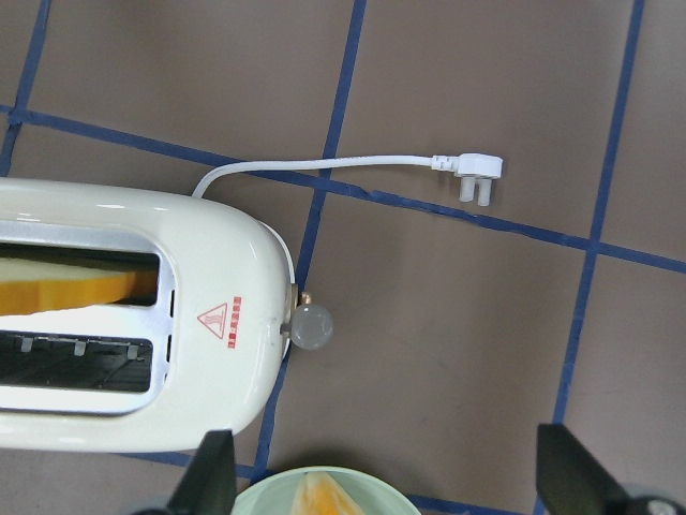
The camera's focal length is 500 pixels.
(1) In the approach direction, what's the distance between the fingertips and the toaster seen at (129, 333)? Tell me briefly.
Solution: 8.1 centimeters along the approach axis.
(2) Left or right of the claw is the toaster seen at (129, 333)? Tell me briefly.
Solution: Easy: left.
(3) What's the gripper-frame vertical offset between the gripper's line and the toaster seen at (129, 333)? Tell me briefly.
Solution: Approximately 1.5 centimeters up.
